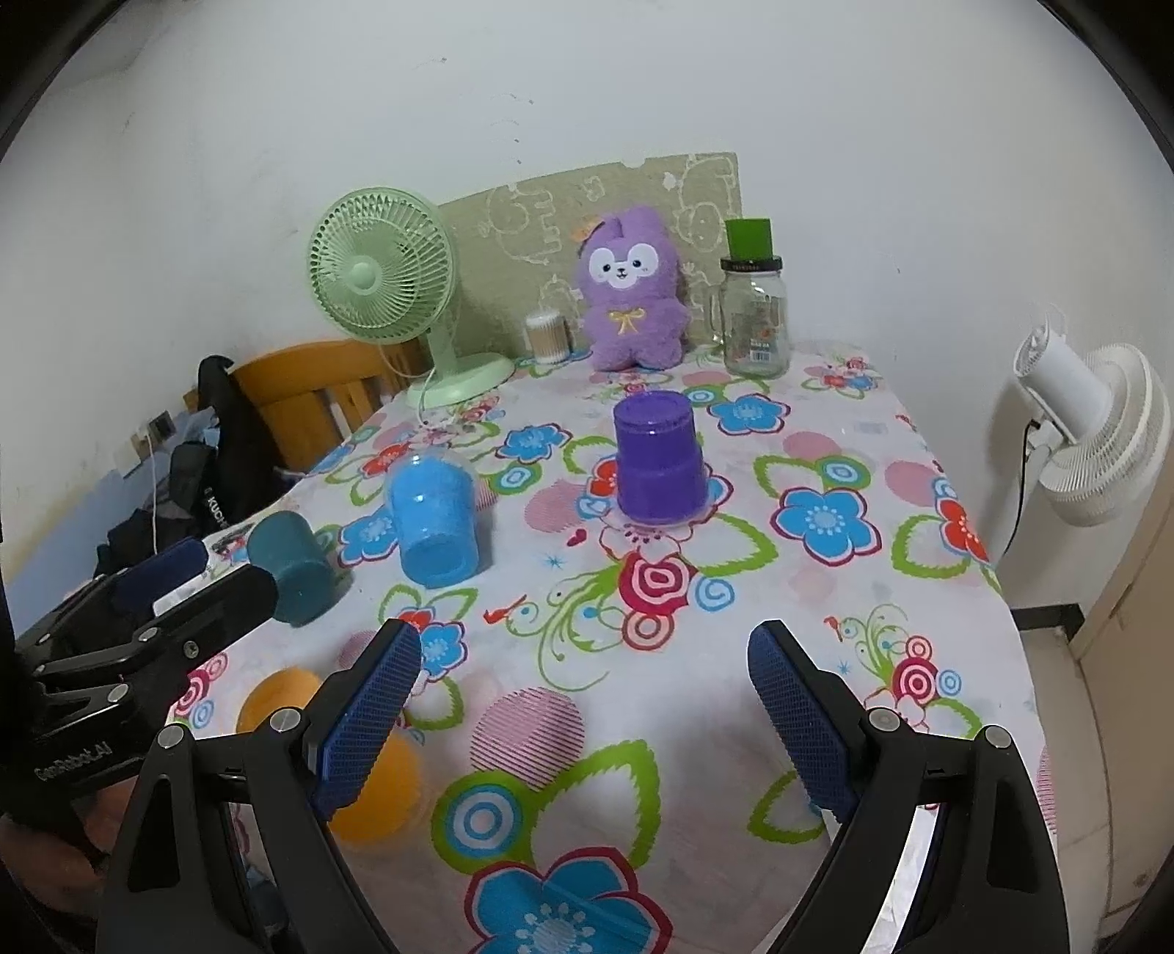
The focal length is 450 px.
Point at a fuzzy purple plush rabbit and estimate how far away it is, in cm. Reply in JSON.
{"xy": [629, 263], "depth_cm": 51.3}
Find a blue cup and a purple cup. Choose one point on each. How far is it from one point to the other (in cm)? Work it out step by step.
Blue cup: at (430, 488), depth: about 29.9 cm
Purple cup: at (662, 481), depth: about 29.1 cm
Difference across the image: about 15.7 cm
Depth difference = 29.9 - 29.1 = 0.8 cm
Distance = sqrt(difference across the image^2 + depth difference^2) = sqrt(15.7^2 + 0.8^2) = 15.7 cm
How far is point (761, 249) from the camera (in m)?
0.406
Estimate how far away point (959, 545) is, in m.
0.231
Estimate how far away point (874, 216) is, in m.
0.428
